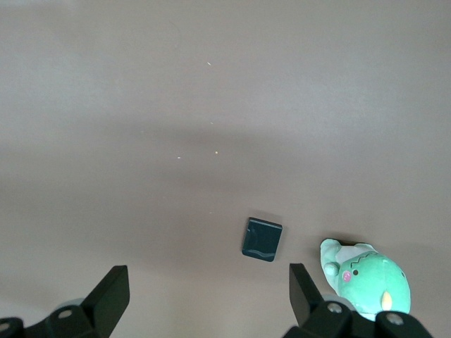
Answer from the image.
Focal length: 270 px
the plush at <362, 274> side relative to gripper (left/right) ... right
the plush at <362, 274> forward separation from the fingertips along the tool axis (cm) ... 23.0
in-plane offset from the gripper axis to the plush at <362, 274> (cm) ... right: 21.8; down: 12.7
